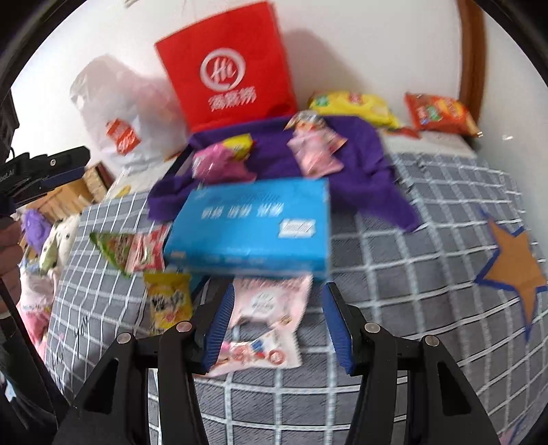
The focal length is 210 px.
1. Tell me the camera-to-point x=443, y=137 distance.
31.5 centimeters
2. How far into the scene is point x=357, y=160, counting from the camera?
27.2 centimeters
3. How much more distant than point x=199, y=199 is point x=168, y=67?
5.9 centimeters
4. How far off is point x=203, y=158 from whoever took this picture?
27.4 centimeters
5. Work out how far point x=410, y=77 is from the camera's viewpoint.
33.2 centimeters
